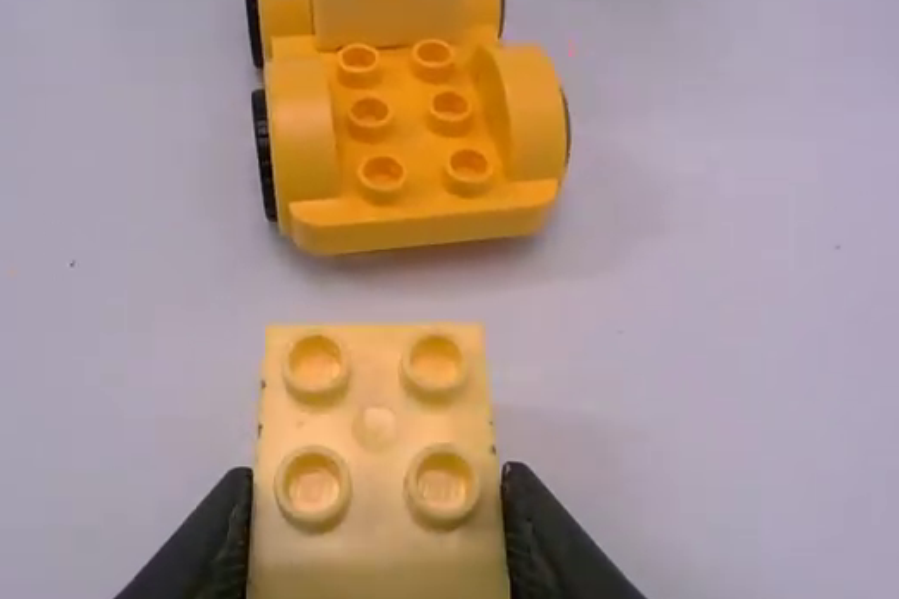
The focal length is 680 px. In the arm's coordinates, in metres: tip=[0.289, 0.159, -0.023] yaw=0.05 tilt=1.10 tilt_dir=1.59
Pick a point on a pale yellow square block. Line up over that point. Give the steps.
Pale yellow square block: pixel (376, 432)
Going straight down, the gripper lands at: (382, 505)
Error right in the image ~ -0.001 m
Error up in the image ~ 0.007 m
Image right, in the arm's axes = (cos(yaw), sin(yaw)) = (cos(0.05), sin(0.05)) = (0.999, 0.050)
Image up, in the arm's axes = (-sin(yaw), cos(yaw)) = (-0.050, 0.999)
Move = error right * image right + error up * image up = -0.001 * (0.999, 0.050) + 0.007 * (-0.050, 0.999) = (-0.001, 0.007) m
Target = tip + move = (0.289, 0.159) + (-0.001, 0.007) = (0.288, 0.166) m
Distance to move = sqrt((-0.001)**2 + 0.007**2) = 0.007 m
Lined up to begin with (within 0.02 m)? 0.007 < 0.02, so yes
